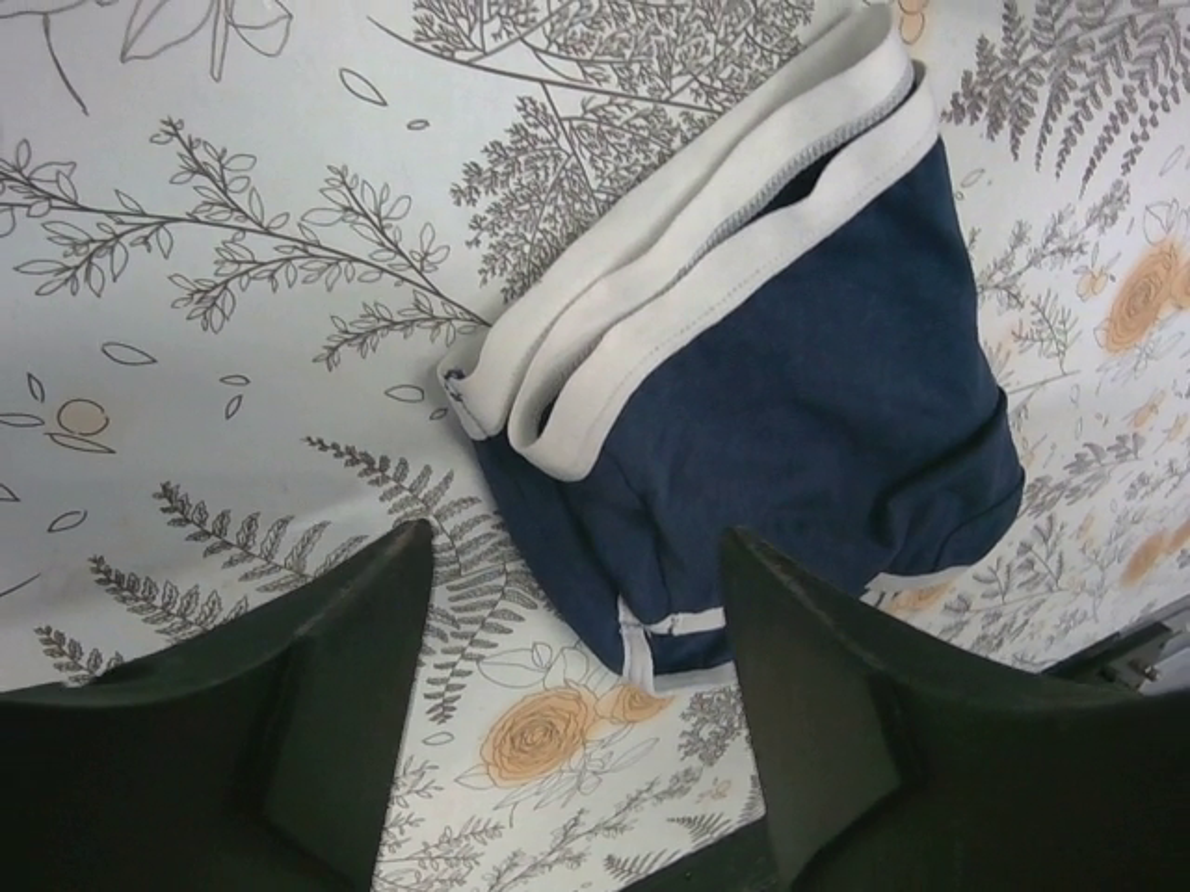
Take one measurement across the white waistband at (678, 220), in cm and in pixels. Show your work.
Real size ≈ 2.1 cm
Edge pixels: (645, 183), (703, 248)
Size in the image = sqrt((703 - 645)^2 + (248 - 183)^2) = 87 px
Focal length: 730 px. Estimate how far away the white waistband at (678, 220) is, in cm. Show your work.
Depth = focal length * real size / size in the image = 730 * 2.1 / 87 = 17.6 cm
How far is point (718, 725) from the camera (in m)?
0.28
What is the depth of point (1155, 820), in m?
0.04
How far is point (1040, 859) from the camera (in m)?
0.05
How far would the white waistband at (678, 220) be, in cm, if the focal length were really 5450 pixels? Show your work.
Depth = focal length * real size / size in the image = 5450 * 2.1 / 87 = 131.6 cm
